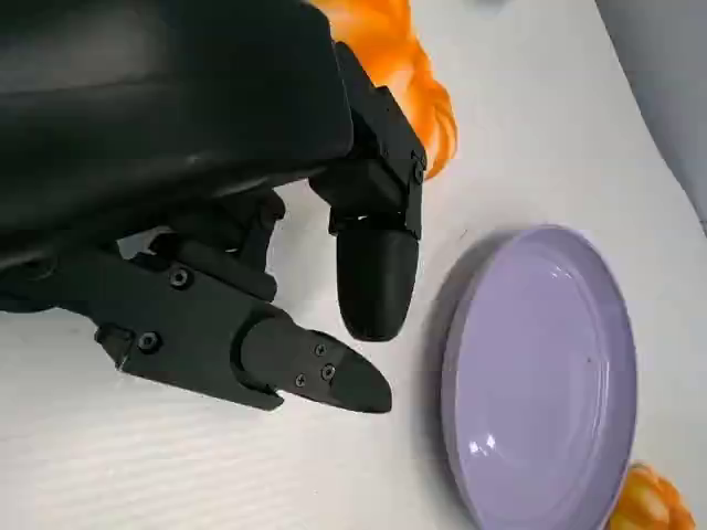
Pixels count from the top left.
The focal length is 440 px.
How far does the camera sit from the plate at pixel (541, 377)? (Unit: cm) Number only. 28.9
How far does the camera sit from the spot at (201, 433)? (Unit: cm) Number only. 16.7
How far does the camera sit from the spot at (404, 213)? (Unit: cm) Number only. 13.1
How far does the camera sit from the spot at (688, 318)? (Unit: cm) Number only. 45.4
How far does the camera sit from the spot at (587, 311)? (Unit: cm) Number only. 31.9
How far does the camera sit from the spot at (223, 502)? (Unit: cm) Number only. 17.0
